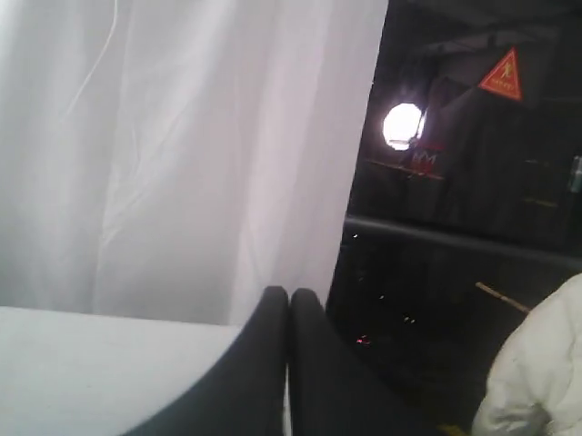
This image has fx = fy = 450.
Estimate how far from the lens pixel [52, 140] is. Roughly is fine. 22 in
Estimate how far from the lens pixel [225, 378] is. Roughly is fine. 3 in
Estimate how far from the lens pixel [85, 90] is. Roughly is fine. 21 in
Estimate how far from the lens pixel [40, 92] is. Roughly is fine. 21 in
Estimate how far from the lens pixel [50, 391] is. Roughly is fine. 20 in
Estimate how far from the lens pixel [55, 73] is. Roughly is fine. 21 in
